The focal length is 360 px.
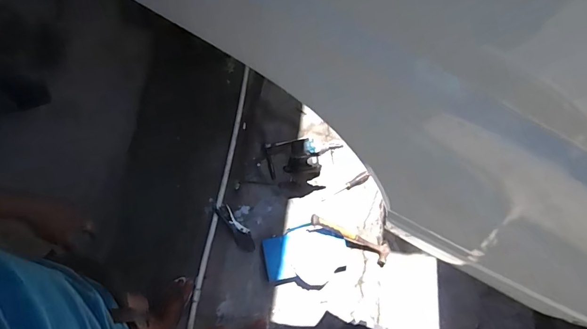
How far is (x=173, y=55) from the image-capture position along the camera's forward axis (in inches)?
62.73

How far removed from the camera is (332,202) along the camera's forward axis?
1.399 metres

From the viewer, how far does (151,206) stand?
4.499 ft

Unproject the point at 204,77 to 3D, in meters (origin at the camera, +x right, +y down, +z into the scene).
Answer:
(-0.383, -0.377, 1.559)

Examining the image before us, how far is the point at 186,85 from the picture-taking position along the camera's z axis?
156.3 centimetres

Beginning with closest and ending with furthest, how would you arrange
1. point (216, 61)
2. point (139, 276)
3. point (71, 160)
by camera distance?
point (139, 276) → point (71, 160) → point (216, 61)

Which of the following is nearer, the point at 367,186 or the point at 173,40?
the point at 367,186

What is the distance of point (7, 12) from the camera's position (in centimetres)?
142.4

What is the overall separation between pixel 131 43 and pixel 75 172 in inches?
23.76

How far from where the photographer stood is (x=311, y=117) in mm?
1464

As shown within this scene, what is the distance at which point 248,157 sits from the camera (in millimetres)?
1441

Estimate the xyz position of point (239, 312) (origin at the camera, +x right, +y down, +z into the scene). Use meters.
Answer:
(-0.187, 0.515, 1.256)

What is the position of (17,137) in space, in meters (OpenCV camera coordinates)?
(-1.056, -0.102, 1.381)

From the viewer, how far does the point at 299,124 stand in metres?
1.472

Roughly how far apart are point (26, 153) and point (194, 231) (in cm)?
70.7

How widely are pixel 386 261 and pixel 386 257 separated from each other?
0.55 inches

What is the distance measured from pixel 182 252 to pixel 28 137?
756mm

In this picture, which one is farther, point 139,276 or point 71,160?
point 71,160

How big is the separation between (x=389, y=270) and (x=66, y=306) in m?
1.166

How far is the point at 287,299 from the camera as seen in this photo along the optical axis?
4.239 feet

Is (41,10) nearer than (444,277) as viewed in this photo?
No

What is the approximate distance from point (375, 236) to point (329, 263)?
207 mm

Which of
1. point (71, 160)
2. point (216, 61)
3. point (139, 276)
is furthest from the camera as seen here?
point (216, 61)
